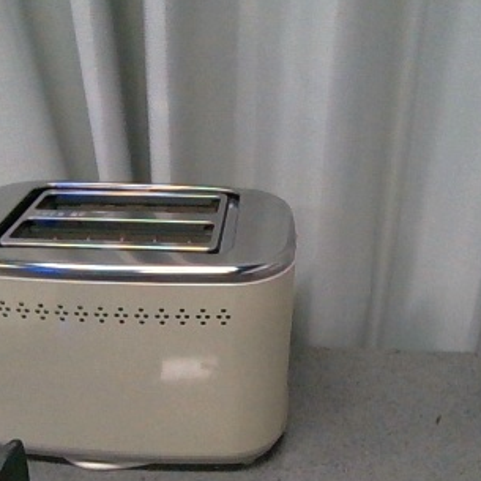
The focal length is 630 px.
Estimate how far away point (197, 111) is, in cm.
57.4
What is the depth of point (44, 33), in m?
0.540
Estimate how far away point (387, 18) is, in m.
0.514
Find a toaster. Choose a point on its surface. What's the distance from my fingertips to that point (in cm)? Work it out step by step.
Where the fingertips would meet: pixel (270, 457), depth ≈ 10.0 cm
Toaster: pixel (120, 309), depth ≈ 41.1 cm
Forward = object depth - fingertip depth = 41.1 - 10.0 = 31.1 cm
Right of the fingertips ≈ -7.4 cm
Down from the fingertips ≈ -2.7 cm
Total distance = √(forward² + right² + down²) = √(31.1² + (-7.4)² + (-2.7)²) = 32.1 cm
